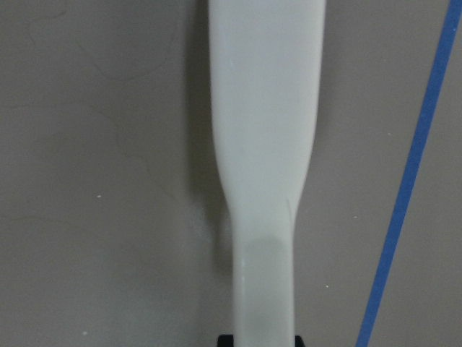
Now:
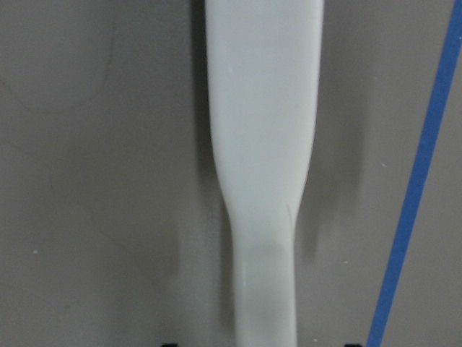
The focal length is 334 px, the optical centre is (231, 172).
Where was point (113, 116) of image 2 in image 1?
[171, 84]
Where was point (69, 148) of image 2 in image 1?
[134, 109]
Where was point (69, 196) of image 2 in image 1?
[131, 150]
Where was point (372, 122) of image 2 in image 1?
[380, 97]
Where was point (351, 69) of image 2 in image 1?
[364, 52]
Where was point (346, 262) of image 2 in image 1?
[355, 217]
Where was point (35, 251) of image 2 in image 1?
[99, 195]
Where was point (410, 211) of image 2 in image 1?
[410, 175]
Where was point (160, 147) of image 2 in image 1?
[207, 112]
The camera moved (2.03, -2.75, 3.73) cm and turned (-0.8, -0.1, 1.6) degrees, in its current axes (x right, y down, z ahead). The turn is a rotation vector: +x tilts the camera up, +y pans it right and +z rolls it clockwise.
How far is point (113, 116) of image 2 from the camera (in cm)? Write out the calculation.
Match in image 1: (171, 84)
Lens distortion: small
With the camera's turn undone = (171, 84) rotated by (0.8, 0.1, -1.6) degrees = (169, 81)
Shift in x = 169 - 113 = 56 px
Pixels from centre = 169 - 231 = -62 px
Depth = (focal length * move right - pixels from centre * move ahead) / shift = (334 * 2.03 - (-62) * 3.73) / 56 = (678.02 - (-231.26)) / 56 = 909.28 / 56 = 16.2 cm
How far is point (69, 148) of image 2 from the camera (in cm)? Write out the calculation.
Match in image 1: (134, 109)
Lens distortion: small
With the camera's turn undone = (134, 109) rotated by (0.8, 0.1, -1.6) degrees = (133, 107)
Shift in x = 133 - 69 = 64 px
Pixels from centre = 133 - 231 = -98 px
Depth = (focal length * move right - pixels from centre * move ahead) / shift = (334 * 2.03 - (-98) * 3.73) / 64 = (678.02 - (-365.54)) / 64 = 1043.56 / 64 = 16.3 cm
